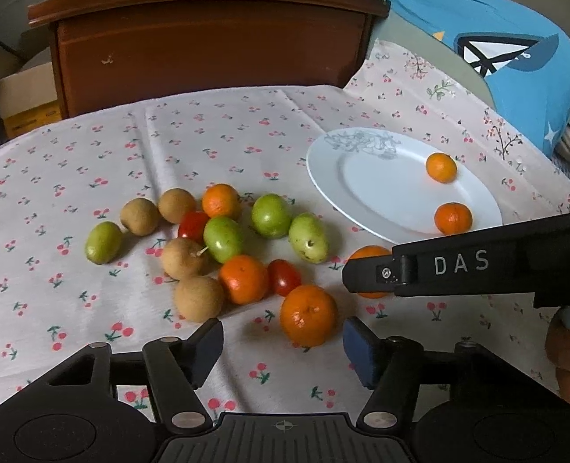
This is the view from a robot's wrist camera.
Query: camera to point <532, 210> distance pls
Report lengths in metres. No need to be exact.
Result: 0.30 m
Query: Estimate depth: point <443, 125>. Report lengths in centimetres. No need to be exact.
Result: 39 cm
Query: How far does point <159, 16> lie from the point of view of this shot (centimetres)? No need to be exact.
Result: 32 cm
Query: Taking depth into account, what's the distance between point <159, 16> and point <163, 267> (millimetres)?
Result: 319 mm
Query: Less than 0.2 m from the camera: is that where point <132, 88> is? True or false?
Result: false
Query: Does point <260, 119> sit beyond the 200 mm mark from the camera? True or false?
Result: true
